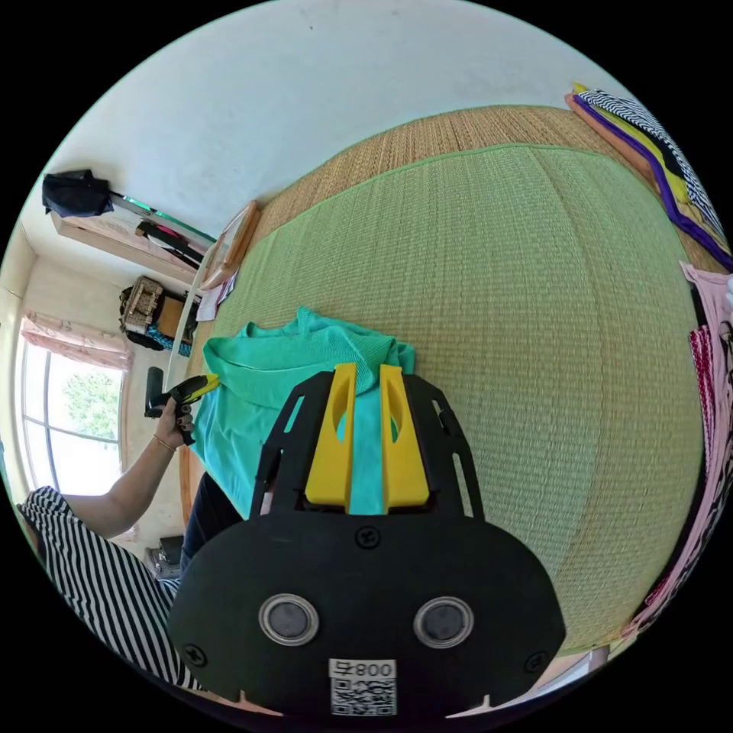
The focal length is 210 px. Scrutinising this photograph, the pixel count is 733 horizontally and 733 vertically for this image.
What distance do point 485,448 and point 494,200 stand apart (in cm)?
39.2

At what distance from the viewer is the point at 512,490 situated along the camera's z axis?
0.191 m

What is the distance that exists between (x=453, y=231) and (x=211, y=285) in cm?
110.6

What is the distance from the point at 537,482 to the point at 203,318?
132.7 cm

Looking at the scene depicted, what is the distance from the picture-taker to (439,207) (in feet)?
1.016

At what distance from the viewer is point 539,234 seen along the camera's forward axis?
21.1 centimetres

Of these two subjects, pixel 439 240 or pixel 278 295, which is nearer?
pixel 439 240

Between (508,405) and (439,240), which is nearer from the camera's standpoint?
(508,405)

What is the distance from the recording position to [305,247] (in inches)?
19.94

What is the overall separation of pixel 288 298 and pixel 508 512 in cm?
59.6

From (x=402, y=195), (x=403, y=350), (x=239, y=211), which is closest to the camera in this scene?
(x=403, y=350)

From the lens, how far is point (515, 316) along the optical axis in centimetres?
22.6

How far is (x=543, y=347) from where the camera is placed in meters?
0.201

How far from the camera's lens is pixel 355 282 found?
15.01 inches

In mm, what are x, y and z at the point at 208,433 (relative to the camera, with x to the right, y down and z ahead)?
(-551, 202, 597)

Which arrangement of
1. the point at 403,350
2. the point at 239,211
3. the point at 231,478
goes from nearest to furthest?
the point at 403,350 < the point at 231,478 < the point at 239,211

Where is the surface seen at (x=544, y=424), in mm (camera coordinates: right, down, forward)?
(195, 57, 188)

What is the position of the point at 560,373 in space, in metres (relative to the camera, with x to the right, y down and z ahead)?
(0.218, 0.000, 0.185)

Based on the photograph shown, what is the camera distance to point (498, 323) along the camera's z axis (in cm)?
23.6

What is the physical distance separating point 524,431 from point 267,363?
0.468 metres

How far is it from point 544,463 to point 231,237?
1.357m

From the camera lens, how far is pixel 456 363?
0.848 feet
